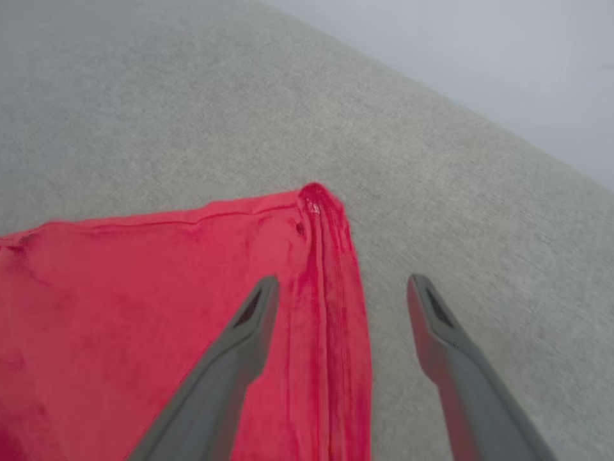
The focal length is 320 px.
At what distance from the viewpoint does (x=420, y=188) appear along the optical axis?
0.729 feet

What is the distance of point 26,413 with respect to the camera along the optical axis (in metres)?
0.183

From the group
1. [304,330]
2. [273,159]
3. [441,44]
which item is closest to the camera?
[304,330]

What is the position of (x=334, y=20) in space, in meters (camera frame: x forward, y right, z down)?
(0.401, 0.036, -0.270)

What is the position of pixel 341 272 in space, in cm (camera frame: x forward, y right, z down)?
(19.6, 2.1, 2.6)

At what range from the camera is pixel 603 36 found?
246 millimetres

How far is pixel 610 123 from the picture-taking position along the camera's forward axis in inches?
11.46

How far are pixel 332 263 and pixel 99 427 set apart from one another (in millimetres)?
153

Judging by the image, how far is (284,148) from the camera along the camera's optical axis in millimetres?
237

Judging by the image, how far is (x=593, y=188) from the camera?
0.751 feet

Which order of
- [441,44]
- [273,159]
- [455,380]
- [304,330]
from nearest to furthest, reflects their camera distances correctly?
1. [455,380]
2. [304,330]
3. [273,159]
4. [441,44]

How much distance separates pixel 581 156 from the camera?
33.5 centimetres

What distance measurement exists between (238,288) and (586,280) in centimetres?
22.7

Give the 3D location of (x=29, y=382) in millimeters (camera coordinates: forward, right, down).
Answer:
(187, -157, 86)

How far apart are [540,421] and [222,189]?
0.237 meters

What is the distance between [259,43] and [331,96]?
92mm

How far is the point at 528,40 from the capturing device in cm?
28.6

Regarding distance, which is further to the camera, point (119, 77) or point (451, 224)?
point (119, 77)

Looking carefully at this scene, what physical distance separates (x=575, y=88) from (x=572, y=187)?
0.139 meters

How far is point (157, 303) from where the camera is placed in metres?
0.197

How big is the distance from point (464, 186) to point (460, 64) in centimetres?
20.6

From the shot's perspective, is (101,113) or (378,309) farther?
(101,113)
